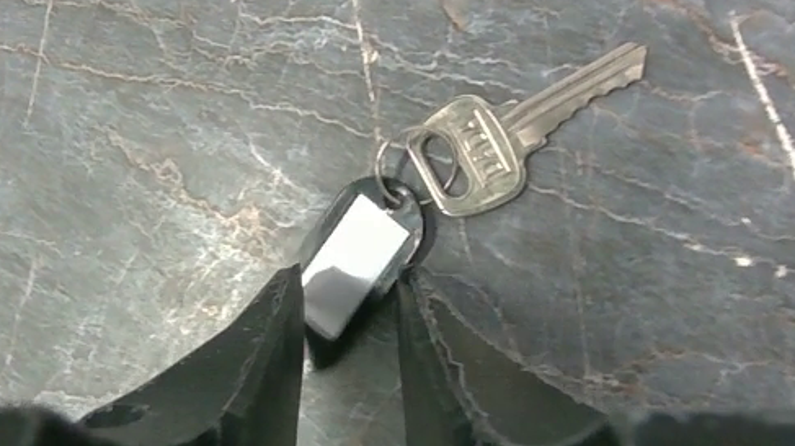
Which edge of the image, right or left, should be trimmed inward to remove the black-tagged metal key located at <368, 240> while keeping the small metal key located at <492, 136>?
Left
If this photo were mirrored left-to-right, would the small metal key located at <492, 136> appear on the right or left of the black-tagged metal key located at <368, 240>?
Left
